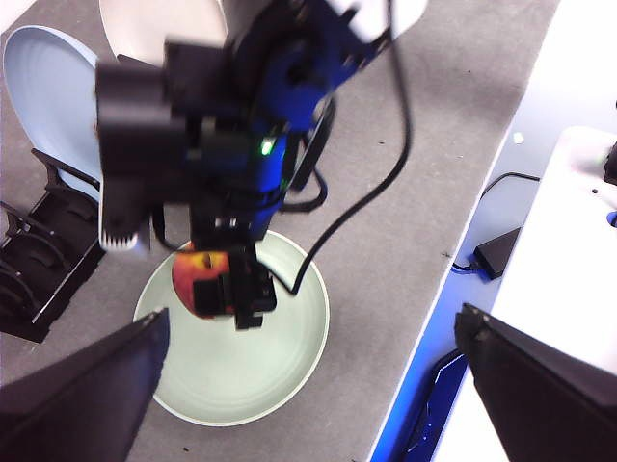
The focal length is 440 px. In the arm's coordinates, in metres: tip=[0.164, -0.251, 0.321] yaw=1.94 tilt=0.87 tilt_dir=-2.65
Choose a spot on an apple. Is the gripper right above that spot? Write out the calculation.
Apple: pixel (200, 265)
Where the gripper would land: (365, 421)
Error right in the picture: about -0.118 m
Error up in the picture: about 0.103 m
Picture right, in the arm's axes = (cos(yaw), sin(yaw)) = (cos(1.94), sin(1.94)) = (-0.361, 0.933)
Picture up, in the arm's axes = (-sin(yaw), cos(yaw)) = (-0.933, -0.361)
Move = error right * picture right + error up * picture up = -0.118 * (-0.361, 0.933) + 0.103 * (-0.933, -0.361) = (-0.054, -0.147) m
Goal = tip + move = (0.164, -0.251) + (-0.054, -0.147) = (0.110, -0.398) m
Length of the move = sqrt((-0.054)^2 + (-0.147)^2) = 0.157 m
Lined up (within 0.02 m)? 0.157 >= 0.02, so no
